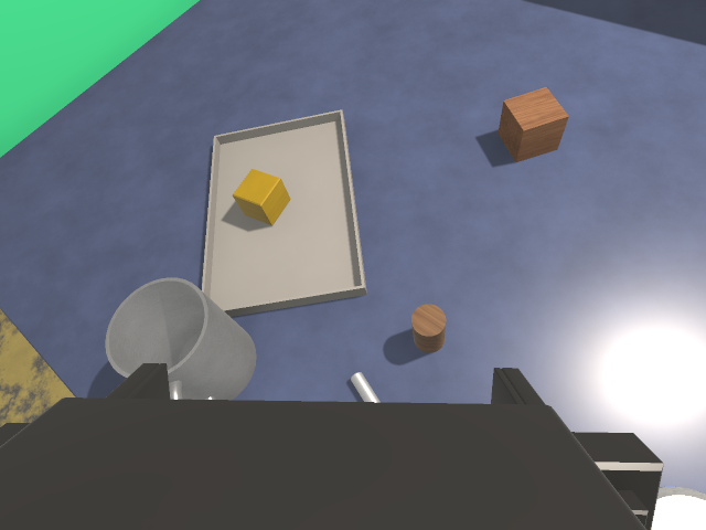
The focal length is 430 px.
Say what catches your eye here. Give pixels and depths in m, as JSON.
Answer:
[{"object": "cube", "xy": [532, 124], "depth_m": 0.450}, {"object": "block", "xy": [261, 197], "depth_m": 0.470}, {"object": "mug", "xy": [173, 331], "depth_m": 0.422}, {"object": "cylinder", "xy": [428, 328], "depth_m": 0.367}, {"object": "tray", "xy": [302, 232], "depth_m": 0.489}]

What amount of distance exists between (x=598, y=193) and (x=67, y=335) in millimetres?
591

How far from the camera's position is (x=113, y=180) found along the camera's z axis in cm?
58.5

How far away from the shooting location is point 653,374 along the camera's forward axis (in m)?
0.364

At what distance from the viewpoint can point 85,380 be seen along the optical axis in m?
0.448

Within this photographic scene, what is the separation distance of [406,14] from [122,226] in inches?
19.87

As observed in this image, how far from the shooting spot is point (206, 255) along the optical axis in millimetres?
478

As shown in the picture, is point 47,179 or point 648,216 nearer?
point 648,216

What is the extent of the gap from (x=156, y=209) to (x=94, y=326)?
0.158 m

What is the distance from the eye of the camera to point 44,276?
1.719 feet

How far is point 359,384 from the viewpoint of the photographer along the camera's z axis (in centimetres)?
38.8

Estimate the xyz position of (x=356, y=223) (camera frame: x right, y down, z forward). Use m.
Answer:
(0.004, -0.044, 0.467)

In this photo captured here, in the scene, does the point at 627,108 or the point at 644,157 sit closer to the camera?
the point at 644,157

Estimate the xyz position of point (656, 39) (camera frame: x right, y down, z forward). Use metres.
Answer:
(0.382, -0.283, 0.545)

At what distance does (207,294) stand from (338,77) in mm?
354

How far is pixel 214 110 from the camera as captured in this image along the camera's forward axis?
61.9 centimetres

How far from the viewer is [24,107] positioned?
64.3cm

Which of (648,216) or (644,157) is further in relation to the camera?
(644,157)
